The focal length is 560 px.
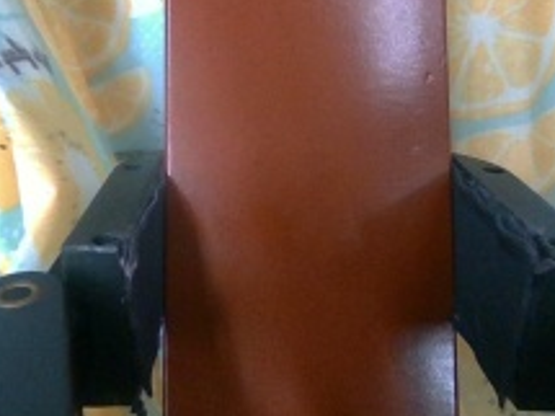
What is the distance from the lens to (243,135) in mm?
93

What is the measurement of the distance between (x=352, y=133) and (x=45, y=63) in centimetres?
7.9

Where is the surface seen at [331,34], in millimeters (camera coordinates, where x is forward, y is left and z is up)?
(94, -9, 29)

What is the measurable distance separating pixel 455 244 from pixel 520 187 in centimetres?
1.3

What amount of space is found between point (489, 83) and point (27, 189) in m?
0.115

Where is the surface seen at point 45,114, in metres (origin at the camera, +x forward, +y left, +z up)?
(0.116, 0.050, 0.020)

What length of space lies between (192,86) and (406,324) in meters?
0.053

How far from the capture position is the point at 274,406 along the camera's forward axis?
92 millimetres

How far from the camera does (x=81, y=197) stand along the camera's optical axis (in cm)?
11.7

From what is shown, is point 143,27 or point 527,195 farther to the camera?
point 143,27

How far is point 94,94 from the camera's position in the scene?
0.184 m

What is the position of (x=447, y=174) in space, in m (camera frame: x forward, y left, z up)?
(0.095, -0.028, 0.006)

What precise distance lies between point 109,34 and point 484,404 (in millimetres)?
155

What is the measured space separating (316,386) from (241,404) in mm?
12

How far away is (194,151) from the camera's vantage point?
0.092 m

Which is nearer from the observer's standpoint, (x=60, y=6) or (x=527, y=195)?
(x=527, y=195)

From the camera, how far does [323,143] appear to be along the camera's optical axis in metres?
0.094

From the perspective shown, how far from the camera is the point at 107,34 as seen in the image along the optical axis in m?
0.185

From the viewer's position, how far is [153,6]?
18.8 centimetres

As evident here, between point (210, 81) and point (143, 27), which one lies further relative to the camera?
point (143, 27)

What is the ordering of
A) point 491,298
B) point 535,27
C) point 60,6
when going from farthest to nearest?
point 60,6, point 535,27, point 491,298

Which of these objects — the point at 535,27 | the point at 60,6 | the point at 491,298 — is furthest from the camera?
the point at 60,6

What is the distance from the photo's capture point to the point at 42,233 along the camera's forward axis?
0.358 ft
